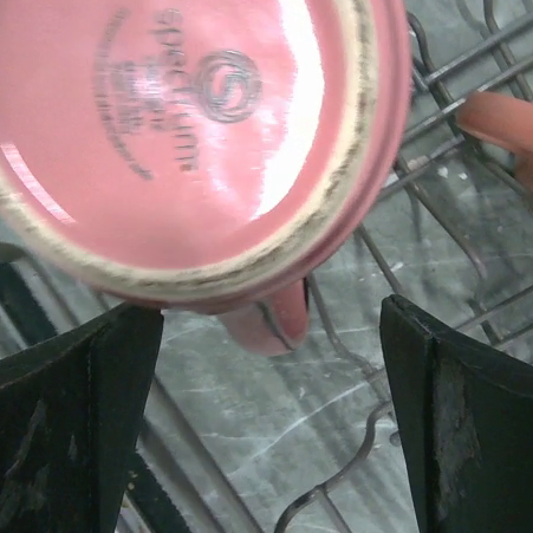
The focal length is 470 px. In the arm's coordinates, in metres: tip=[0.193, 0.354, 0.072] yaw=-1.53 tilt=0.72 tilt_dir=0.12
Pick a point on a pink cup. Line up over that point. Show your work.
Pink cup: pixel (182, 130)
Where the gripper would land: (290, 260)
Offset right in the picture ~ -0.011 m
Offset up in the picture ~ 0.048 m
Picture right, in the arm's axes = (cos(yaw), sin(yaw)) = (cos(-1.53), sin(-1.53)) = (0.041, -0.999)
Picture up, in the arm's axes = (-sin(yaw), cos(yaw)) = (0.999, 0.041)
Move = offset right * picture right + offset up * picture up = -0.011 * (0.041, -0.999) + 0.048 * (0.999, 0.041) = (0.048, 0.013) m
Target = tip + move = (0.193, 0.354) + (0.048, 0.013) = (0.241, 0.367) m
Length of the move = sqrt(0.048**2 + 0.013**2) = 0.050 m
Already lined up (within 0.02 m)? 0.050 >= 0.02, so no
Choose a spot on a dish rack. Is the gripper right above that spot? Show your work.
Dish rack: pixel (524, 31)
Where the gripper would land: (290, 260)
Offset right in the picture ~ 0.096 m
Offset up in the picture ~ 0.098 m
Picture right, in the arm's axes = (cos(yaw), sin(yaw)) = (cos(-1.53), sin(-1.53)) = (0.041, -0.999)
Picture up, in the arm's axes = (-sin(yaw), cos(yaw)) = (0.999, 0.041)
Move = offset right * picture right + offset up * picture up = 0.096 * (0.041, -0.999) + 0.098 * (0.999, 0.041) = (0.102, -0.092) m
Target = tip + move = (0.193, 0.354) + (0.102, -0.092) = (0.295, 0.262) m
Length of the move = sqrt(0.102**2 + (-0.092)**2) = 0.137 m
Lined up (within 0.02 m)? 0.137 >= 0.02, so no
